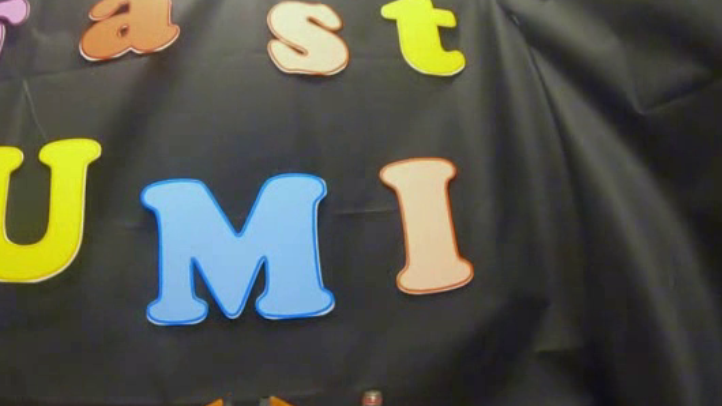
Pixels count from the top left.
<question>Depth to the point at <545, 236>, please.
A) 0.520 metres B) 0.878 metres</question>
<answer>B)</answer>
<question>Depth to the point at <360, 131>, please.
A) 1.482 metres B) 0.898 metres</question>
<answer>B)</answer>
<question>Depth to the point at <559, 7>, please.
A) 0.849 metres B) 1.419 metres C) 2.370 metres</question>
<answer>A)</answer>
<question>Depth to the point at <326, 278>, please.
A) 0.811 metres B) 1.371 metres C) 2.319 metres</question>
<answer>A)</answer>
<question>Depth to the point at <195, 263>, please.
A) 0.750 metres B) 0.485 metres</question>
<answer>A)</answer>
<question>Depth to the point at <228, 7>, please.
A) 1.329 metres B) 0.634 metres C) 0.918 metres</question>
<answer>C)</answer>
